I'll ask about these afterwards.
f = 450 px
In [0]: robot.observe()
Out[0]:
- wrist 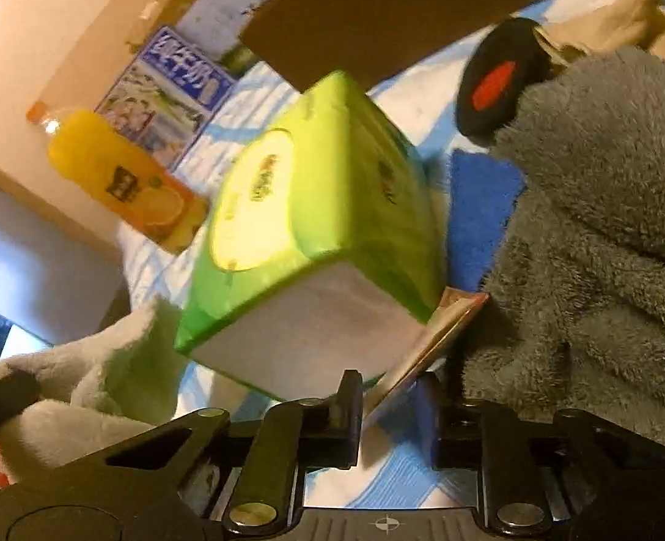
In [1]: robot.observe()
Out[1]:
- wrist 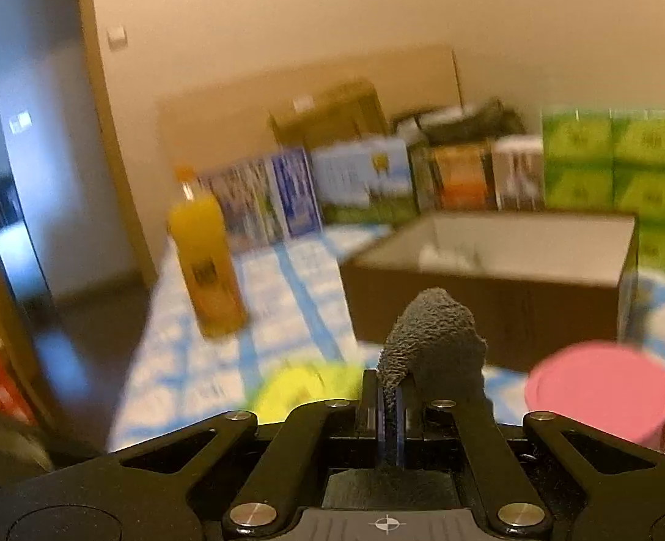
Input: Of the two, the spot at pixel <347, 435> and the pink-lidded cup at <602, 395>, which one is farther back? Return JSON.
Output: {"estimate": "pink-lidded cup at <602, 395>"}
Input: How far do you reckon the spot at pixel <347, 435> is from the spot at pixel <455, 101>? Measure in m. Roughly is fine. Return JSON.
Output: {"estimate_m": 2.14}
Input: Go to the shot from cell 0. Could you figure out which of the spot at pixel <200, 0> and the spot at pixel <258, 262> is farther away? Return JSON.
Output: {"estimate": "spot at pixel <200, 0>"}
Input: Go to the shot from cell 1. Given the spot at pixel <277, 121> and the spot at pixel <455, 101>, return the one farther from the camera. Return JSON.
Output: {"estimate": "spot at pixel <455, 101>"}
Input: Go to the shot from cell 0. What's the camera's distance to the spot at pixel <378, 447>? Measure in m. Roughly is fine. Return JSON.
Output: {"estimate_m": 0.19}
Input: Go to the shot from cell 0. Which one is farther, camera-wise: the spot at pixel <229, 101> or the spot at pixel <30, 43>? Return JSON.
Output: {"estimate": "spot at pixel <30, 43>"}
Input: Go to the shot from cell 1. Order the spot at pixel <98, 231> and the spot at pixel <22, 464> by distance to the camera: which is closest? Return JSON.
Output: {"estimate": "spot at pixel <22, 464>"}
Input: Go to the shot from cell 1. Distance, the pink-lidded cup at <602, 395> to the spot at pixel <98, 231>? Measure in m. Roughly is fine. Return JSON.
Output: {"estimate_m": 3.15}
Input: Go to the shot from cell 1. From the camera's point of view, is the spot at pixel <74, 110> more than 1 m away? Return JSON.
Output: {"estimate": true}
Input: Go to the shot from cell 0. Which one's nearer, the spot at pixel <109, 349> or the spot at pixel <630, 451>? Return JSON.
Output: {"estimate": "spot at pixel <630, 451>"}
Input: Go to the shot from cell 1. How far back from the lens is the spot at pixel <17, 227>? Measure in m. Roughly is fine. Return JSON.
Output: {"estimate_m": 2.68}
